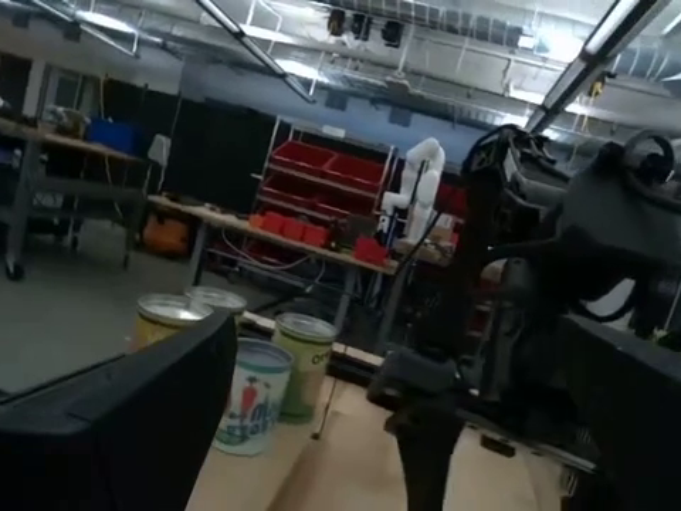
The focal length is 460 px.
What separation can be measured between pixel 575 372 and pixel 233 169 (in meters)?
4.39

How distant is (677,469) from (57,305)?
353.4cm

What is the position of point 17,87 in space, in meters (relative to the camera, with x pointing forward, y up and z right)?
(4.709, 1.669, -3.195)

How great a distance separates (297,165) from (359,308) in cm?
160.8

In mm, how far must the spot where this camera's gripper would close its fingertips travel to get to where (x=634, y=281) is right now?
189

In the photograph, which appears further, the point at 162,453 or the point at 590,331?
the point at 590,331

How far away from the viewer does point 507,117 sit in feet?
15.53

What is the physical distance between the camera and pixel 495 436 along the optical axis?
0.848 feet

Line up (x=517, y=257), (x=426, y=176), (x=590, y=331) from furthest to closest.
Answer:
(x=426, y=176), (x=517, y=257), (x=590, y=331)

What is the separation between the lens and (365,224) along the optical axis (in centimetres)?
334.7

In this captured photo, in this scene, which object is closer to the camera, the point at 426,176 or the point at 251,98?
the point at 426,176

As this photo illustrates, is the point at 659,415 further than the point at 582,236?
No

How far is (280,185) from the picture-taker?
4333 millimetres

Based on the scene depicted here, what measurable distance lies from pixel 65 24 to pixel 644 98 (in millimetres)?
5673

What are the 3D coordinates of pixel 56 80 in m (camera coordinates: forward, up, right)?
(4.819, 1.787, -2.892)

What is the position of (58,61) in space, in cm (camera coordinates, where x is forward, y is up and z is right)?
(479.6, 196.6, -285.0)

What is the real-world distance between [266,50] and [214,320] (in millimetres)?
5414

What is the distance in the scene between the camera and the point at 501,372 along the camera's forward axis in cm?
25.7

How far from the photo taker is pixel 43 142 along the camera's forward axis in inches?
133.87

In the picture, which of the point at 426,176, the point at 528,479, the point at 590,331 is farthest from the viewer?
the point at 426,176

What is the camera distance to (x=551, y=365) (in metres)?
0.24

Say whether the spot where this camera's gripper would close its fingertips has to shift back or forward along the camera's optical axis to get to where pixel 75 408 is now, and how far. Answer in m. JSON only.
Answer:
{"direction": "back", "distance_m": 0.046}

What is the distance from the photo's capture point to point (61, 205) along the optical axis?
387.2cm

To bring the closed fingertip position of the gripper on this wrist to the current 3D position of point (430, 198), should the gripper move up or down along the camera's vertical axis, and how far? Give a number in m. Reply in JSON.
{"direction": "up", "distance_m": 0.378}

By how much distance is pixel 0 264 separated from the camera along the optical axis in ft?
11.54

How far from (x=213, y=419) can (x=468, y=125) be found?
209.10 inches

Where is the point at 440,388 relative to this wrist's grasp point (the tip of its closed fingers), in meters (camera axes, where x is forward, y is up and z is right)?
(0.136, -0.052, 0.038)
